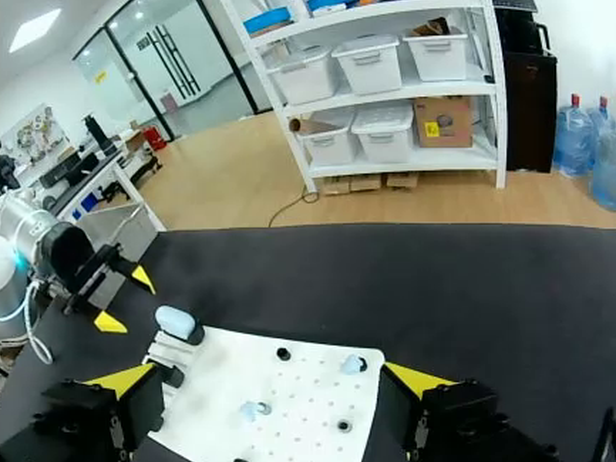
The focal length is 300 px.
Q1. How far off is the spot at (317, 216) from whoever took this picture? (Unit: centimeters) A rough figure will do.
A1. Around 170 centimeters

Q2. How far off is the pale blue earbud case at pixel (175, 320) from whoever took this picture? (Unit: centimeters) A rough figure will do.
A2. Around 30 centimeters

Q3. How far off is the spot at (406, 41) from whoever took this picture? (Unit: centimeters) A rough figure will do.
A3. Around 110 centimeters

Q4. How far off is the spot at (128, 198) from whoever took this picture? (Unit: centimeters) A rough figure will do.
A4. Around 295 centimeters

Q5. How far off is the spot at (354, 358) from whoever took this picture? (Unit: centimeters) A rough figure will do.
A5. Around 25 centimeters

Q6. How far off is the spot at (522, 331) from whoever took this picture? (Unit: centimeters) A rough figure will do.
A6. Around 23 centimeters

